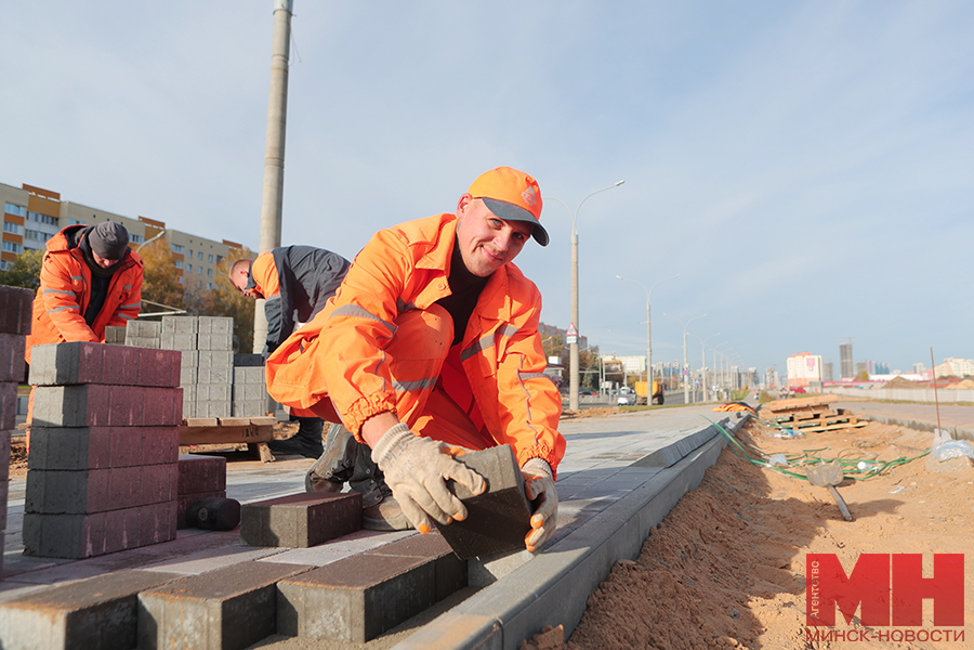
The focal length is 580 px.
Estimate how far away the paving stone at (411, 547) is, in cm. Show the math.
Endpoints: (368, 552), (467, 584)
True size ≈ 39.1 cm
Size in the image = √((467 − 368)² + (584 − 552)²) = 104 px
Depth = focal length × true size / size in the image = 580 × 39.1 / 104 = 218.1 cm
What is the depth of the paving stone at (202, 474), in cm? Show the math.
Endpoints: (178, 474), (226, 474)
True size ≈ 25.5 cm
Size in the image = 226 − 178 = 48 px
Depth = focal length × true size / size in the image = 580 × 25.5 / 48 = 308.1 cm
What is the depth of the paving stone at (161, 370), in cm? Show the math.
Endpoints: (139, 367), (180, 367)
True size ≈ 18.6 cm
Size in the image = 180 − 139 = 41 px
Depth = focal length × true size / size in the image = 580 × 18.6 / 41 = 263.1 cm
